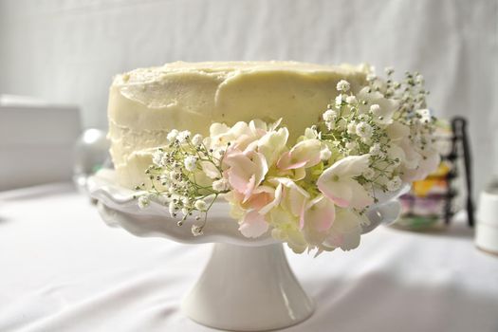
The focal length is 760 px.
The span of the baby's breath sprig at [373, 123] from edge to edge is 0.08 m.
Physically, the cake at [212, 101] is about 0.21 m in length.
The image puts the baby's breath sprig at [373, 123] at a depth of 0.57 m.
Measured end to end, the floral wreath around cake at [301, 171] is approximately 0.22 m.
